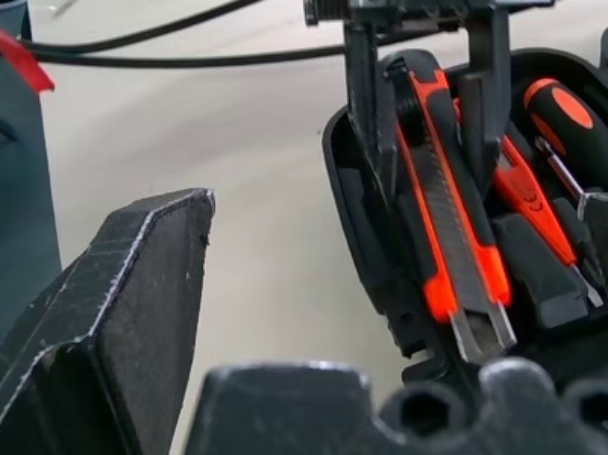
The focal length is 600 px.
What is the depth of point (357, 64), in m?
0.22
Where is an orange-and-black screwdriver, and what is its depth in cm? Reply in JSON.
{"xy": [563, 117], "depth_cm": 27.4}
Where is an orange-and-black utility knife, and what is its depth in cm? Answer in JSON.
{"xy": [437, 197], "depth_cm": 22.6}
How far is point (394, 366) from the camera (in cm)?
22.9
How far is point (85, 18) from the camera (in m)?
0.43
